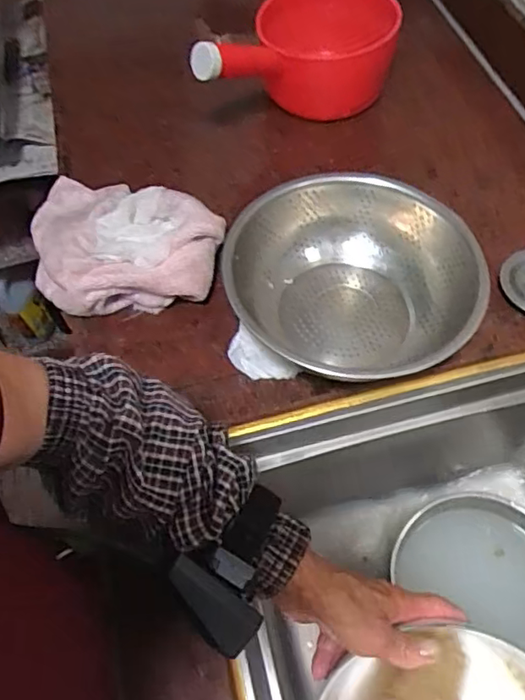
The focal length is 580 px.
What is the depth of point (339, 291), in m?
0.53
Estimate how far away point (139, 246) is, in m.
0.63
